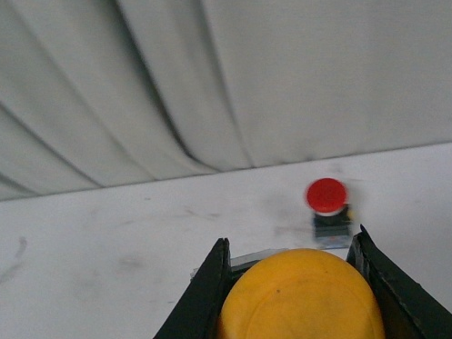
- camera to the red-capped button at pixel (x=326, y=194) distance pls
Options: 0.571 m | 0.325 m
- 0.325 m
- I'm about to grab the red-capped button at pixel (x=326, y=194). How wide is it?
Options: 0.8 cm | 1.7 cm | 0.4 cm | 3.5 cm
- 3.5 cm
